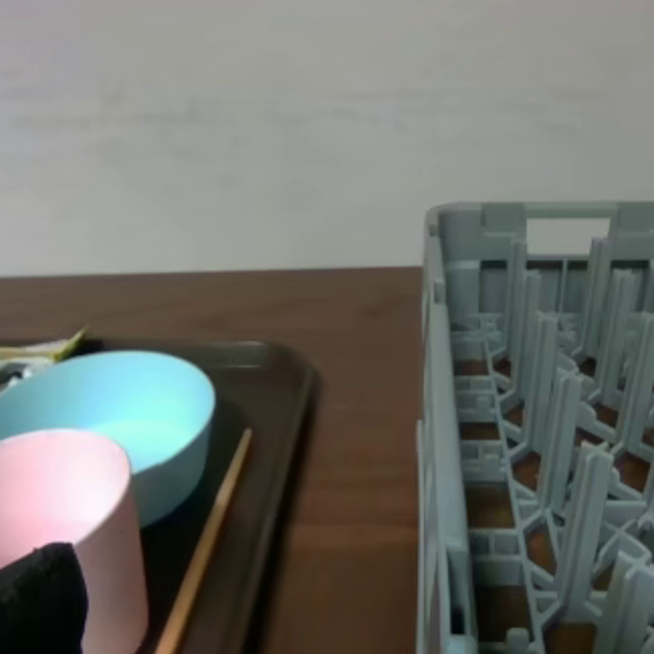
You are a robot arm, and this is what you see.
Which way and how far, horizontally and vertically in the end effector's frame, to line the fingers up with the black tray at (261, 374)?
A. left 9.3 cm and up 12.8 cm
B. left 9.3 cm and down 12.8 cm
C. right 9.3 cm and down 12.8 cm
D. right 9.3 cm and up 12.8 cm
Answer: B.
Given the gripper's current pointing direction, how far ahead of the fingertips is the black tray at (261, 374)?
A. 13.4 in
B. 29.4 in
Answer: A.
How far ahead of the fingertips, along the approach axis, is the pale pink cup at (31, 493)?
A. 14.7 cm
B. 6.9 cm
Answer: A.
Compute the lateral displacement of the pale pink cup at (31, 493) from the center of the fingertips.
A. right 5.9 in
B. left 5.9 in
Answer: B.
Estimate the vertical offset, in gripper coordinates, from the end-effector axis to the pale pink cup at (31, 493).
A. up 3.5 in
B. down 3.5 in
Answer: B.
